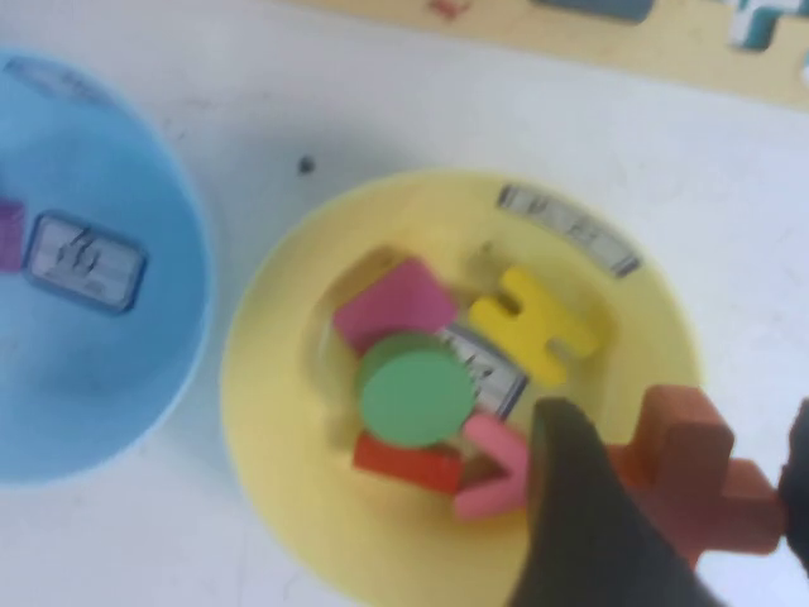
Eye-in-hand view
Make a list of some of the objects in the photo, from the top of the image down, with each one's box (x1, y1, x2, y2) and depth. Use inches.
- wooden board: [289, 0, 809, 110]; 8.5 in
- blue plate: [0, 51, 211, 484]; 9.6 in
- yellow plate: [222, 171, 699, 607]; 8.8 in
- pink block: [334, 258, 456, 354]; 8.6 in
- pink block: [454, 414, 530, 520]; 8.7 in

